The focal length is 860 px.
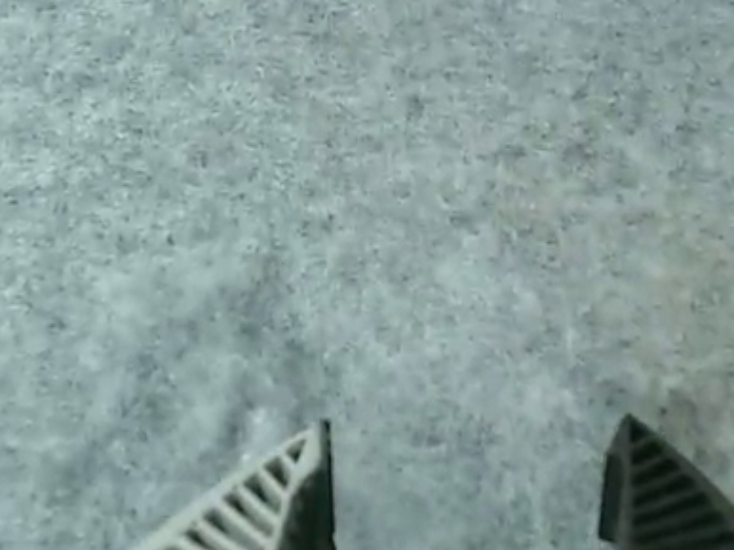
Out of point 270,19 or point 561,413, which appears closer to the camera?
point 561,413

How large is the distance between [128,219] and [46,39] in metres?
0.062

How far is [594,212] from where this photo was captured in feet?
0.683

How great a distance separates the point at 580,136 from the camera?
0.721ft

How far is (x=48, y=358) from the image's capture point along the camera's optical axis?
190 mm

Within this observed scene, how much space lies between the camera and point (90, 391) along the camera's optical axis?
7.32 inches

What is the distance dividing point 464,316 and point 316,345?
34 millimetres

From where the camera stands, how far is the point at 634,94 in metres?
0.227

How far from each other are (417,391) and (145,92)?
106mm

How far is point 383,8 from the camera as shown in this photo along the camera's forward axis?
0.242 meters

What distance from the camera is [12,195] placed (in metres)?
0.210

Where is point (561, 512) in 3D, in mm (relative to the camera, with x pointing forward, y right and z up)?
(172, 40, -49)

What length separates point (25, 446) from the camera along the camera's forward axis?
180 millimetres

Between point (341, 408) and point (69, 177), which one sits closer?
point (341, 408)

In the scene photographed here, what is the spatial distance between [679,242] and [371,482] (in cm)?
9.5

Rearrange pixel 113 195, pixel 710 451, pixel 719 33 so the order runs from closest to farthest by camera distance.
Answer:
pixel 710 451
pixel 113 195
pixel 719 33

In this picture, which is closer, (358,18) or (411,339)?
(411,339)

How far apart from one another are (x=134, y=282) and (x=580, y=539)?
11.2 centimetres

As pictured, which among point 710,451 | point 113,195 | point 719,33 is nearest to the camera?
point 710,451

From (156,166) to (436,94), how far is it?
0.240 ft

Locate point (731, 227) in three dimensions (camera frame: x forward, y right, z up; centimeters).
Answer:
(20.6, 9.0, 1.2)

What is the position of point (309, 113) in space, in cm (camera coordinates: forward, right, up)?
(22.3, -1.5, 4.1)

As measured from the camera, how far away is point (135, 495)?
0.574ft
